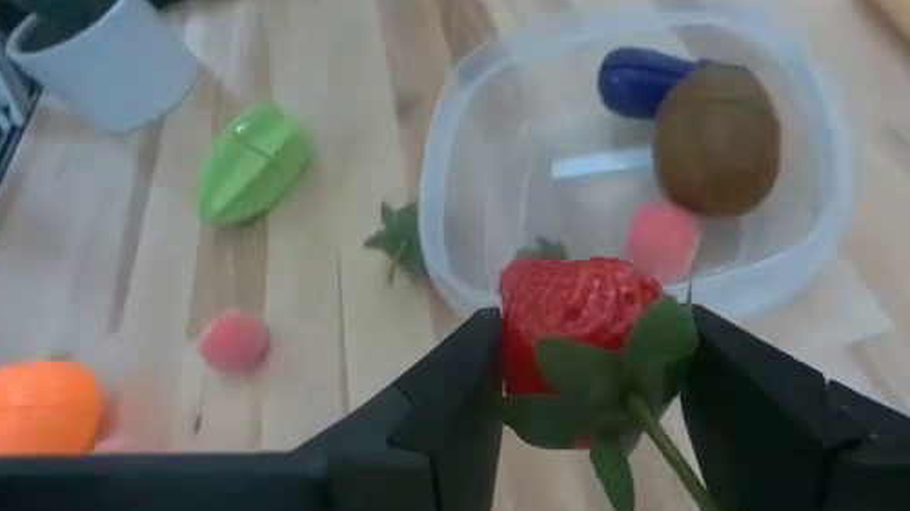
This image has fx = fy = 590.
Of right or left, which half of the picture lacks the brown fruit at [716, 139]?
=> left
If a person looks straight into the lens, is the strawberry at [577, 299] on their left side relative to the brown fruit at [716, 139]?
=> no
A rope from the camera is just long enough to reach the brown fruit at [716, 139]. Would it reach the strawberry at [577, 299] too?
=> yes
